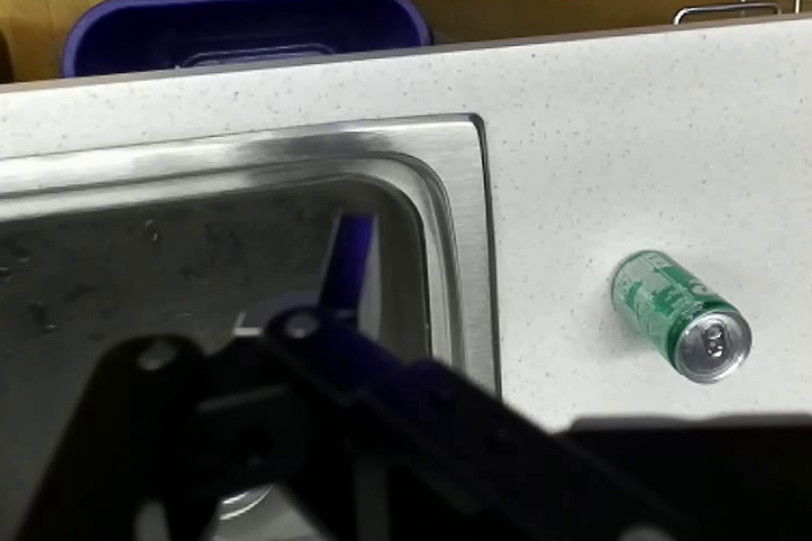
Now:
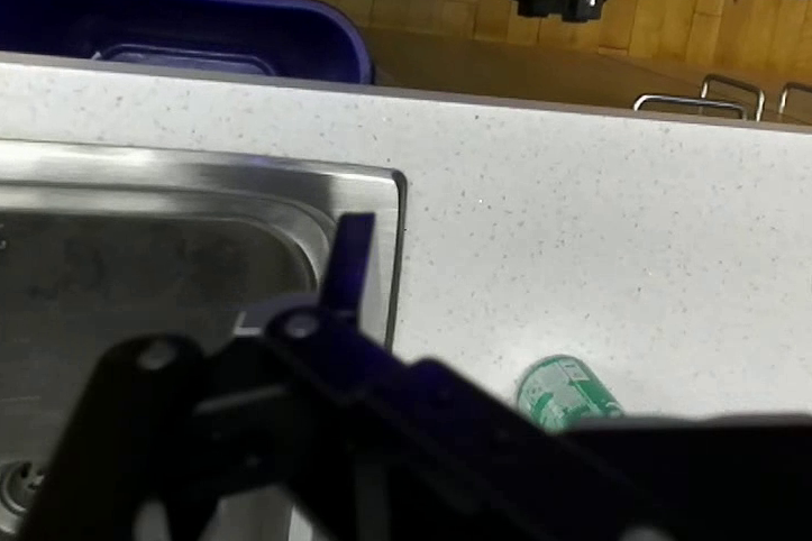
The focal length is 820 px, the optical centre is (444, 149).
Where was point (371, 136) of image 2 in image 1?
[446, 88]
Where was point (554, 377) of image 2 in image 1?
[640, 269]
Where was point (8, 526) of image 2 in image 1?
hidden
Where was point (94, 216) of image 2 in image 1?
[232, 193]
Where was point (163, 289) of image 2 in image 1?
[290, 253]
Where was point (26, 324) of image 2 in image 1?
[184, 300]
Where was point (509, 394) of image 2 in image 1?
[603, 291]
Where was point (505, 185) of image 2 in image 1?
[569, 110]
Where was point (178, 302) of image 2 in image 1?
[304, 262]
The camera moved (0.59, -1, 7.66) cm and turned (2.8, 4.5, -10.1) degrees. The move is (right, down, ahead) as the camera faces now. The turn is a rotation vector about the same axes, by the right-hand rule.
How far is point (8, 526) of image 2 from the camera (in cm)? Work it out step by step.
Same point in image 1: hidden, so can't triangulate
Depth ~ 64.7 cm
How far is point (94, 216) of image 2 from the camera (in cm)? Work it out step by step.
Same point in image 1: (232, 193)
Lens distortion: small
Without the rotation = (232, 193) rotated by (-2.8, -4.5, 10.1) degrees = (153, 190)
Shift in x = 153 - 94 = 59 px
Pixels from centre = 153 - 444 = -291 px
Depth = (focal length * move right - pixels from centre * move ahead) / shift = (820 * 0.59 - (-291) * 7.66) / 59 = (483.8 - (-2229.06)) / 59 = 2712.86 / 59 = 46.0 cm
